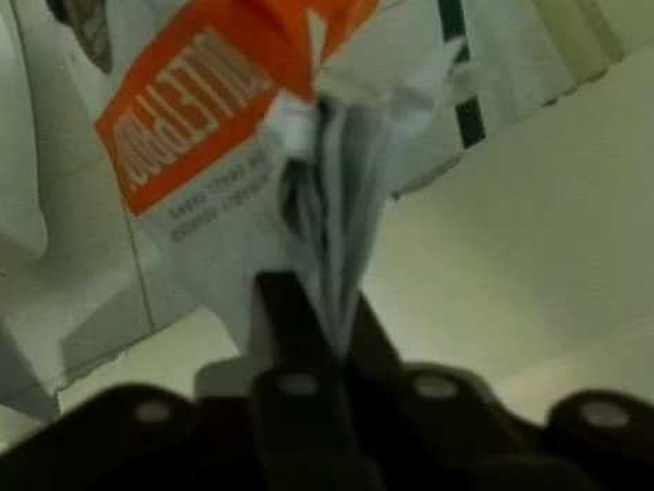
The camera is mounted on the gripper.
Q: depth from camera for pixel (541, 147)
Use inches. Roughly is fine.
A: About 14 inches
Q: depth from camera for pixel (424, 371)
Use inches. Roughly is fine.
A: About 5 inches
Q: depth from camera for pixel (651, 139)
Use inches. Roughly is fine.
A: About 13 inches
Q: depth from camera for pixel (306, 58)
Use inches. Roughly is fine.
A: About 6 inches
